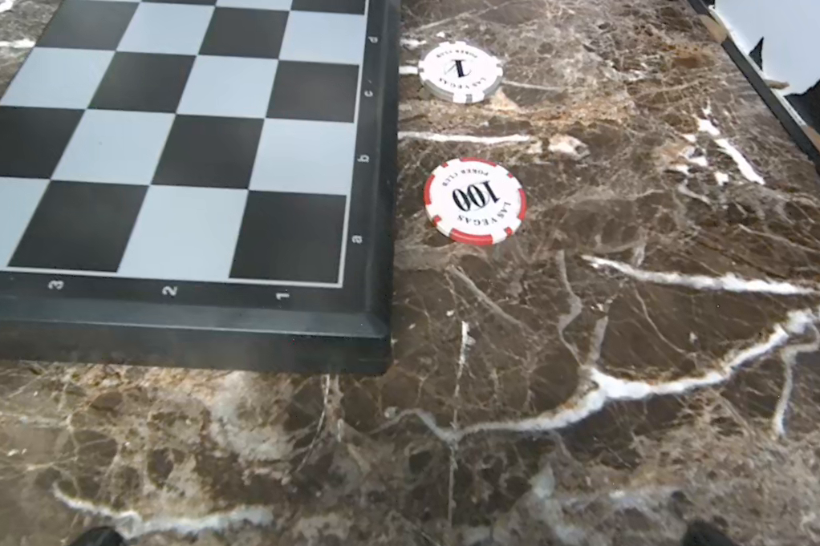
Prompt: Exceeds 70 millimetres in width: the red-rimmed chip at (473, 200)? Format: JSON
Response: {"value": false}

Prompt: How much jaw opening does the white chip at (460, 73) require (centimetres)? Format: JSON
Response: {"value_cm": 3.7}

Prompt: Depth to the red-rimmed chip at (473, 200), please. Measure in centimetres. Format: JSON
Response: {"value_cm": 21.1}

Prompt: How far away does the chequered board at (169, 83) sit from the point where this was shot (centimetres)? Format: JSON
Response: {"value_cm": 19.9}

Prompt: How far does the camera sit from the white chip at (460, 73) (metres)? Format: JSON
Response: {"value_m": 0.254}

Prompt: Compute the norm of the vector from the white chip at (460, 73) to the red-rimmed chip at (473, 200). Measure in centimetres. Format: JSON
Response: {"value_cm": 7.3}

